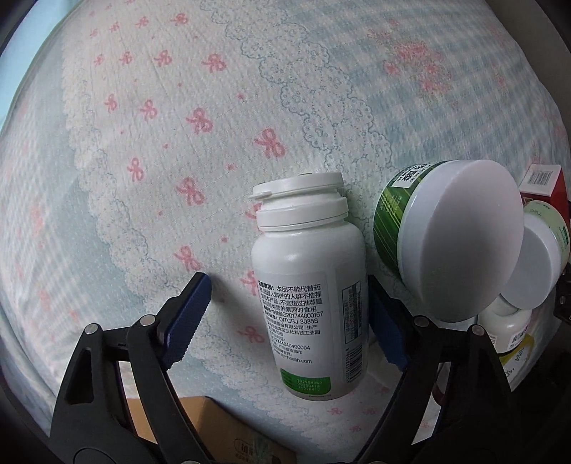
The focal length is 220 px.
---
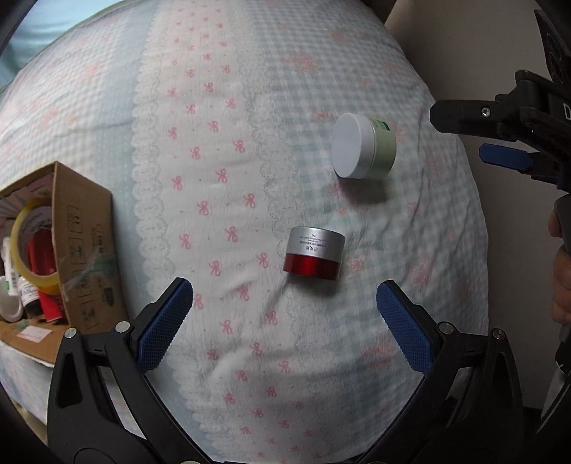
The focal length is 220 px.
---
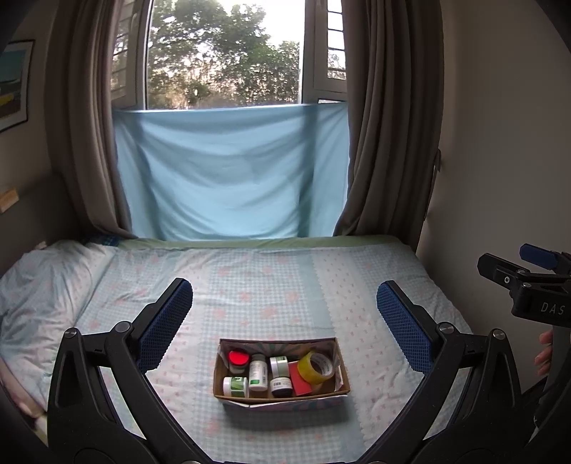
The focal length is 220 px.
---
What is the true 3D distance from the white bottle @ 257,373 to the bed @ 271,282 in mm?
385 mm
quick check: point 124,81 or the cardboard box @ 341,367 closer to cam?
The cardboard box @ 341,367
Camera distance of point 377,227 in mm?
1126 mm
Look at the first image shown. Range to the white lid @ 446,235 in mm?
57 mm
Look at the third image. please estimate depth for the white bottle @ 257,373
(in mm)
461 mm
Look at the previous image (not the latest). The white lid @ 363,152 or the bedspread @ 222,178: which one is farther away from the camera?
The bedspread
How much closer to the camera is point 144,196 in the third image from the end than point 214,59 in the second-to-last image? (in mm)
134 mm
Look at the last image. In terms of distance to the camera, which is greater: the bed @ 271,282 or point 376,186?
Point 376,186
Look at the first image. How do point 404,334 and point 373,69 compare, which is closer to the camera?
Point 404,334
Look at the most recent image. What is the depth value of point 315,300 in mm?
743 mm
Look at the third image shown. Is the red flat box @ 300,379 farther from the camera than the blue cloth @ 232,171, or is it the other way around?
The blue cloth
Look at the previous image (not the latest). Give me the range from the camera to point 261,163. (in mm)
226 mm
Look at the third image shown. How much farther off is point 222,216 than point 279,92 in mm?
240 mm
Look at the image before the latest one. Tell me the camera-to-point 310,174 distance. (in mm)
235 mm
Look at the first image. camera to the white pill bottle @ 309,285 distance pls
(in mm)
72 mm
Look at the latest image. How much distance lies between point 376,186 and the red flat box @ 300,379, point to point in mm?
840 mm
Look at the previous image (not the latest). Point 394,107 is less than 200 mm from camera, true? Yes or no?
No
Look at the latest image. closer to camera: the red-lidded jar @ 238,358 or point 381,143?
The red-lidded jar @ 238,358
